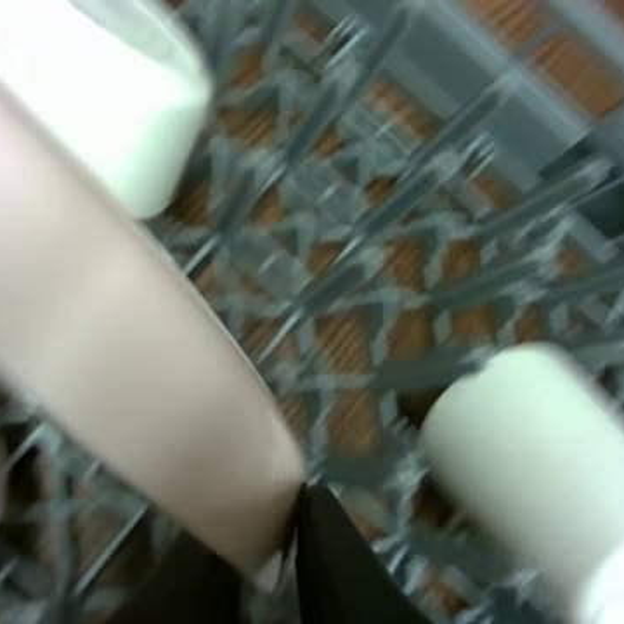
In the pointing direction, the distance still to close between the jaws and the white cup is 3.1 inches.
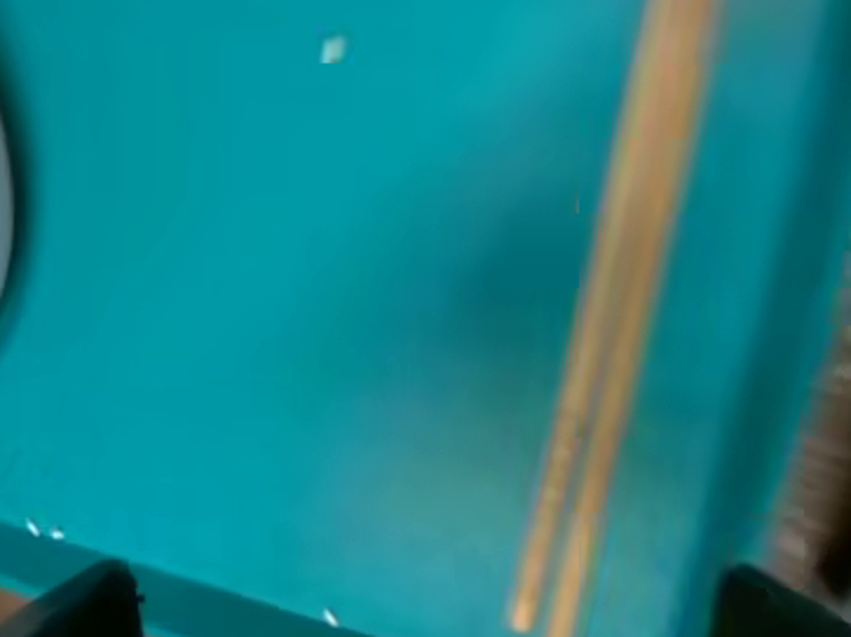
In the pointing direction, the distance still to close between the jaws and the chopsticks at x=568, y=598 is 3.8 inches.
